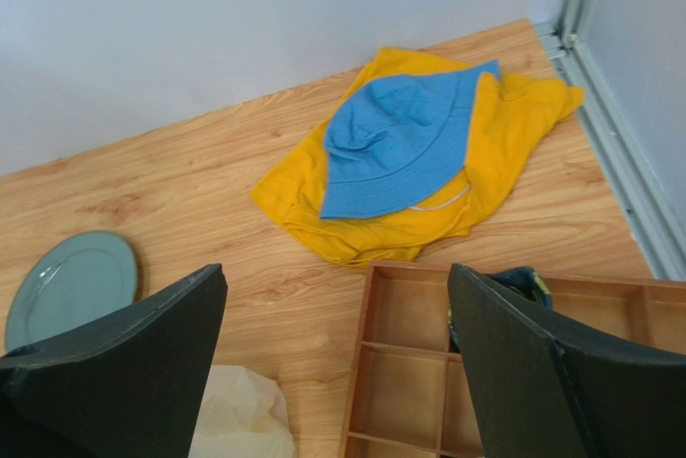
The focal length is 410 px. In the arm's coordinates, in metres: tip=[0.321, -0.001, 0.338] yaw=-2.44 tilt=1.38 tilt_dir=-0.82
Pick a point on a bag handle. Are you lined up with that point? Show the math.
Bag handle: pixel (239, 415)
Spot straight below the gripper: (422, 385)
Offset right in the image ~ -0.155 m
Offset up in the image ~ -0.031 m
Image right, in the arm's axes = (cos(yaw), sin(yaw)) = (cos(-2.44), sin(-2.44)) = (-0.764, -0.645)
Image up, in the arm's axes = (-sin(yaw), cos(yaw)) = (0.645, -0.764)
Move = offset right * image right + offset up * image up = -0.155 * (-0.764, -0.645) + (-0.031) * (0.645, -0.764) = (0.098, 0.124) m
Target = tip + move = (0.321, -0.001) + (0.098, 0.124) = (0.419, 0.123) m
Distance to move = sqrt(0.098**2 + 0.124**2) = 0.158 m
Lined up (within 0.02 m)? 0.158 >= 0.02, so no
